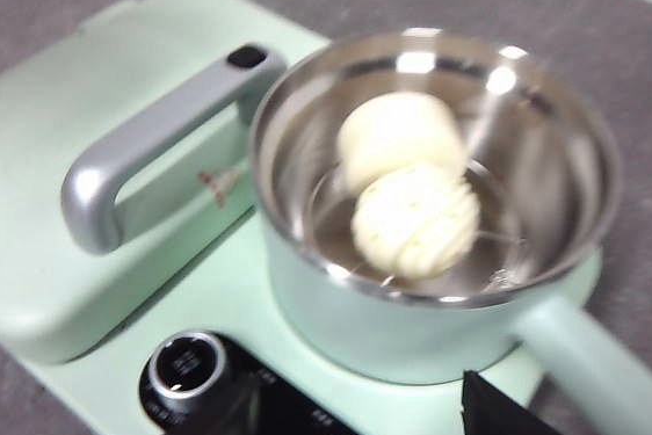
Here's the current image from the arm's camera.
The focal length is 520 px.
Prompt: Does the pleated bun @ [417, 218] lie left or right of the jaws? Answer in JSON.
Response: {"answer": "right"}

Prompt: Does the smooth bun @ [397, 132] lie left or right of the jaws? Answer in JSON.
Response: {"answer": "right"}

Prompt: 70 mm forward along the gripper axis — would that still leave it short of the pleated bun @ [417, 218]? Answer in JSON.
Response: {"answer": true}

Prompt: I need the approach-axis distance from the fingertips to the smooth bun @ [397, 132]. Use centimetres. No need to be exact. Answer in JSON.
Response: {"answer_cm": 15}

